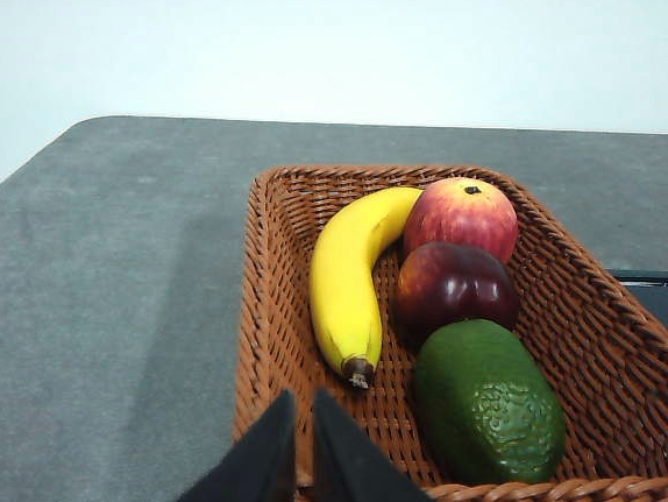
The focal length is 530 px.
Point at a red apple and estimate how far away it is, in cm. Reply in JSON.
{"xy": [461, 214], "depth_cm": 31.7}
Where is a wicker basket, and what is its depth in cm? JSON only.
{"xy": [274, 336], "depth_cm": 24.7}
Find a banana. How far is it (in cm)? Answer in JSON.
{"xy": [348, 283], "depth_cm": 28.9}
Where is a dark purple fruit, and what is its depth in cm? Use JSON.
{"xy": [455, 288], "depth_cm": 27.0}
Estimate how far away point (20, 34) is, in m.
0.631
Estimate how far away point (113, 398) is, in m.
0.275
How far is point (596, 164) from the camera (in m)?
0.600
